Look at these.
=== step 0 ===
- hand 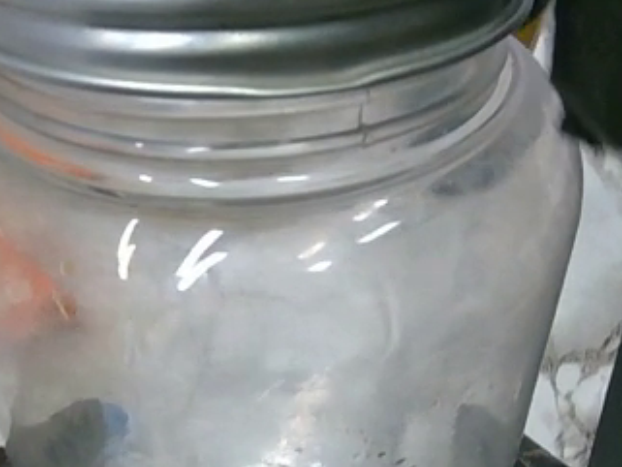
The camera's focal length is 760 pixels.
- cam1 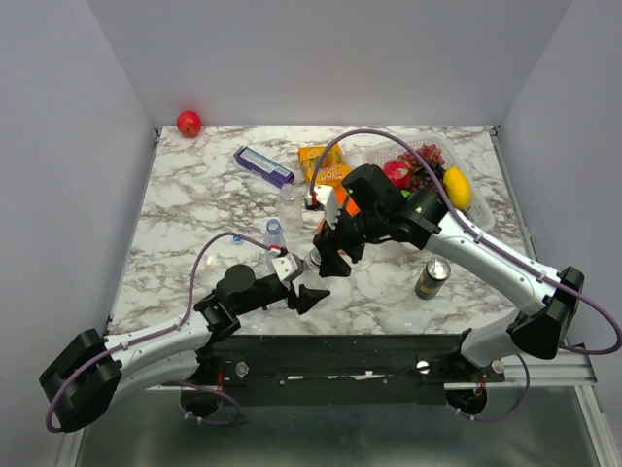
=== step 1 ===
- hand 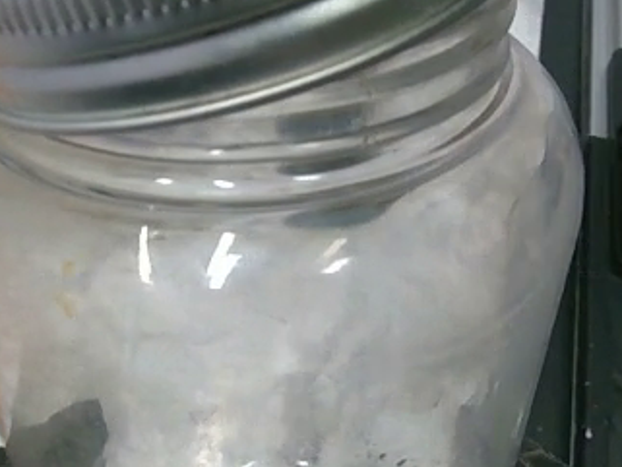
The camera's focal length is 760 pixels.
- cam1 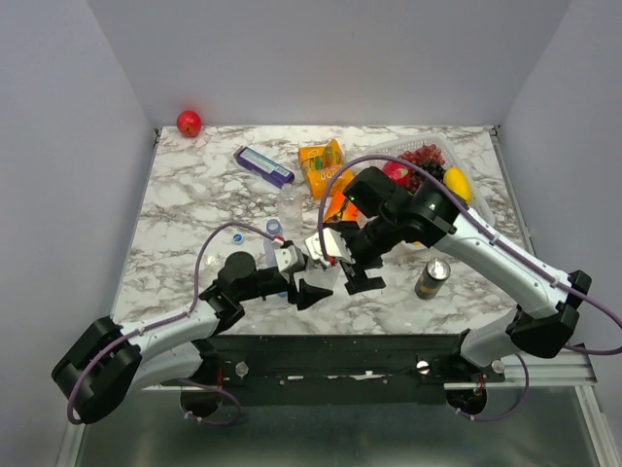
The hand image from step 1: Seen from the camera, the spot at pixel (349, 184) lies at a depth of 6.2 cm.
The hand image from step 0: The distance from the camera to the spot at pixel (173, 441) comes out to 6.5 cm.
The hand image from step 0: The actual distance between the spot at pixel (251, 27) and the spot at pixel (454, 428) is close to 4.2 cm.
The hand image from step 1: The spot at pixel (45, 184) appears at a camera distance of 6.2 cm.
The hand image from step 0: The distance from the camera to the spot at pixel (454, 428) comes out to 7.2 cm.
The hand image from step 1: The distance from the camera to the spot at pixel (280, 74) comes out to 5.6 cm.
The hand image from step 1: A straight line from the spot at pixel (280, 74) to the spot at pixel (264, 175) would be 0.8 cm long.
